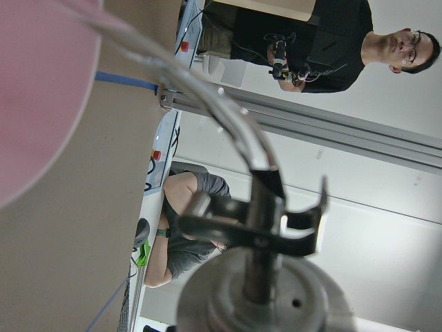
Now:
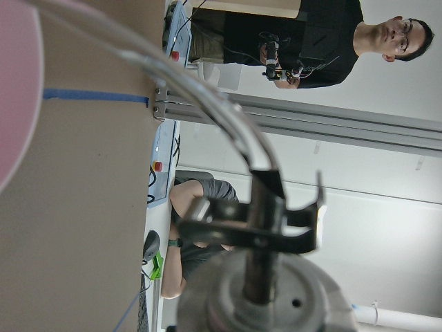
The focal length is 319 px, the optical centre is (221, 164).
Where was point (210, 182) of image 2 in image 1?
[205, 176]
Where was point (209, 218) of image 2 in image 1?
moved
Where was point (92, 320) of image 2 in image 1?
[81, 302]
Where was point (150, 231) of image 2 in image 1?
[141, 219]
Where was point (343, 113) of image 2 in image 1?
[349, 121]
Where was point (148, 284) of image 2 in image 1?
[135, 272]
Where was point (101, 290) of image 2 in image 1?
[92, 273]
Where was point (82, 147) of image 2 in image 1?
[90, 128]
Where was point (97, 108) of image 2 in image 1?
[108, 91]
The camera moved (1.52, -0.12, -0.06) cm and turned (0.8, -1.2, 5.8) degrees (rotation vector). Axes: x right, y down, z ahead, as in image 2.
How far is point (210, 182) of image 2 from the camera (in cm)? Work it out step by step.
Same point in image 1: (205, 176)
Lens distortion: small
With the camera's turn undone = (205, 176) rotated by (-0.8, 1.2, -5.8) degrees = (213, 182)
Shift in x = 213 - 210 = 3 px, too small to triangulate
Depth by eye ≈ 140.8 cm
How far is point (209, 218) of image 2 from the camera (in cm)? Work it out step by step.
Same point in image 1: it moved, so can't triangulate
Depth by eye ≈ 21.0 cm
